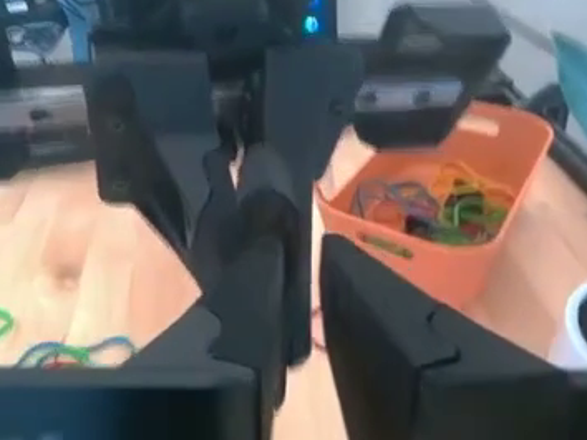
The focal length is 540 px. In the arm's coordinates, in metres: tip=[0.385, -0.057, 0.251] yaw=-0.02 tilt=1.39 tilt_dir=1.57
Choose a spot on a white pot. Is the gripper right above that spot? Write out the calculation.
White pot: pixel (571, 356)
Going straight down, the gripper lands at: (301, 315)
Error right in the image ≈ 0.154 m
Error up in the image ≈ 0.126 m, ignoring height (the point only appears below the landing spot because of the viewpoint)
Image right, in the arm's axes = (cos(yaw), sin(yaw)) = (cos(-0.02), sin(-0.02)) = (1.000, -0.020)
Image up, in the arm's axes = (-sin(yaw), cos(yaw)) = (0.020, 1.000)
Move = error right · image right + error up · image up = 0.154 · (1.000, -0.020) + 0.126 · (0.020, 1.000) = (0.157, 0.123) m
Target = tip + move = (0.385, -0.057) + (0.157, 0.123) = (0.542, 0.066) m
Distance to move = √(0.157² + 0.123²) = 0.199 m
Lined up (within 0.02 m)? 0.199 ≥ 0.02, so no
